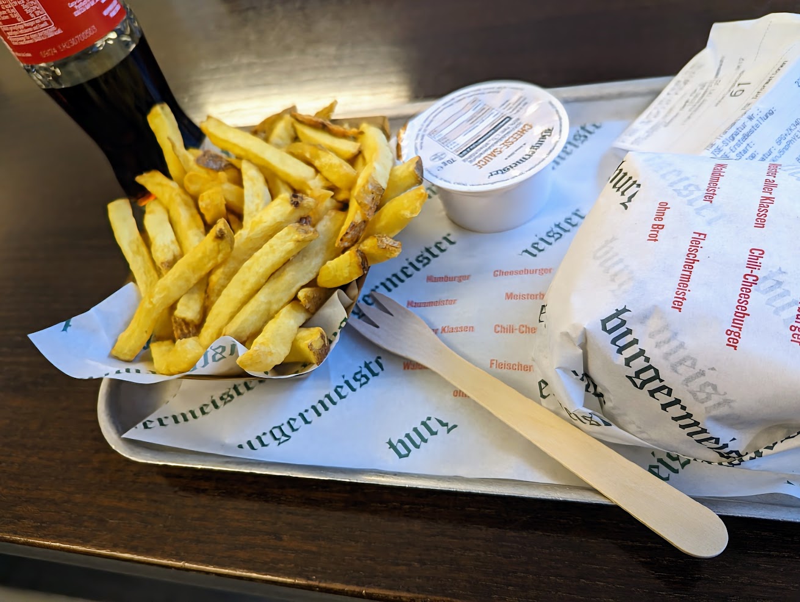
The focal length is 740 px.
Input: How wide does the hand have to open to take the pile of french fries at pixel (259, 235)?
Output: 0.112 meters
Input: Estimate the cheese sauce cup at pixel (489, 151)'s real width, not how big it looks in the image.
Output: 0.066 meters
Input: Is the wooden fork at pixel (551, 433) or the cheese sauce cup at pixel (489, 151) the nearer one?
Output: the wooden fork
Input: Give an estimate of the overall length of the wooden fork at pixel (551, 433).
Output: 0.146 meters
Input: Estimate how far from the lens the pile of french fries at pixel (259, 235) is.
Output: 0.277 meters
